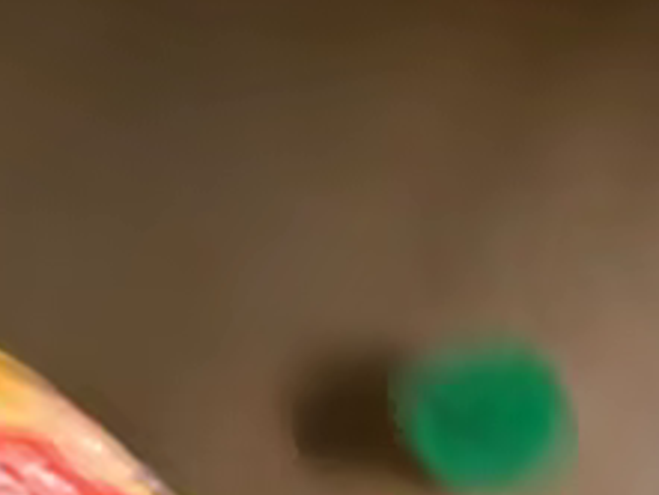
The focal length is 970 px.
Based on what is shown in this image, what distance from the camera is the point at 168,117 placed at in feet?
1.84

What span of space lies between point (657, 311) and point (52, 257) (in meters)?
0.32

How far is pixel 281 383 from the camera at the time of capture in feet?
1.67

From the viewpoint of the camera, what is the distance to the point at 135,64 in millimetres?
573

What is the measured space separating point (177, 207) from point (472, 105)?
0.549 ft

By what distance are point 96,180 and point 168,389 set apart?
13.2cm

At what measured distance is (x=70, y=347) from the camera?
532 mm

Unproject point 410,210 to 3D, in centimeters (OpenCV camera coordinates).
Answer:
(4.0, -1.9, 52.5)

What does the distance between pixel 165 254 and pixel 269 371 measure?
0.09 meters

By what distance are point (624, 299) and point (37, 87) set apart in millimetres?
352

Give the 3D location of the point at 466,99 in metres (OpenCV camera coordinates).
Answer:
(0.069, -0.076, 0.536)

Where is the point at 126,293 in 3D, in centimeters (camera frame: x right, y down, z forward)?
(-11.5, 2.6, 53.6)

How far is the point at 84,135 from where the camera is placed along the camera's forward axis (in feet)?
1.86

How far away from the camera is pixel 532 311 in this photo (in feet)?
1.64

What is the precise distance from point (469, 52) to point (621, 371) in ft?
0.61

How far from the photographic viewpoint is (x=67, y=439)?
1.380ft

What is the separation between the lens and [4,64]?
0.59 meters

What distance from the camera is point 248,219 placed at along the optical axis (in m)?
0.54
